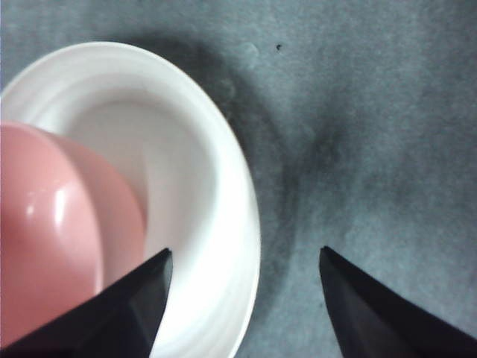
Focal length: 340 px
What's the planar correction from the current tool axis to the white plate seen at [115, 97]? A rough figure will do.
Left: 8 cm, up: 4 cm.

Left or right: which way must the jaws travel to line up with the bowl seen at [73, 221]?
Left.

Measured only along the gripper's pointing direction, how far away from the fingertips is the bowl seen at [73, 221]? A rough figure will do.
Roughly 8 cm.

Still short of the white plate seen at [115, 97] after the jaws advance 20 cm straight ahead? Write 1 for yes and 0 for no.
0

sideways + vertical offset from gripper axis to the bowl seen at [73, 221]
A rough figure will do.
Left: 11 cm, down: 3 cm.

